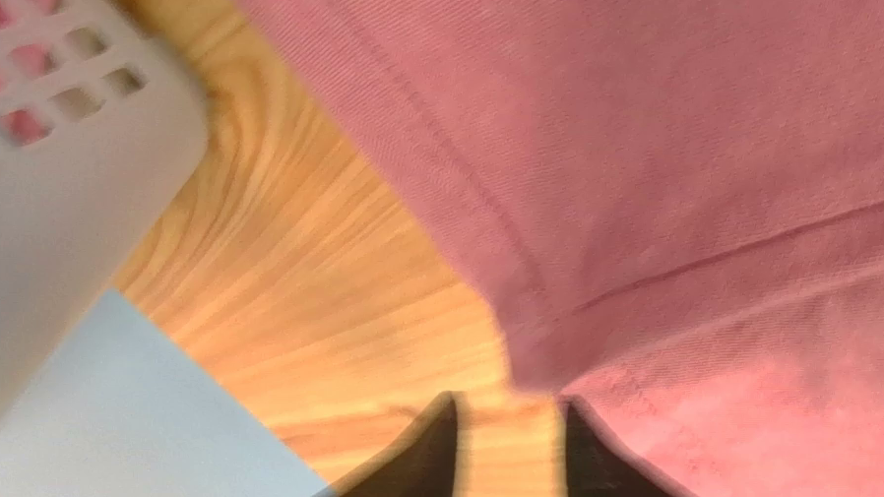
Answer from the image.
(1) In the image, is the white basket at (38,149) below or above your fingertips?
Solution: Above.
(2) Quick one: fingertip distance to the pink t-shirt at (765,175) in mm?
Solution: 74 mm.
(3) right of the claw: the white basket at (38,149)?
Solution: No.
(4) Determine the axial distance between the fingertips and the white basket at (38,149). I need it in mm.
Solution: 22 mm.
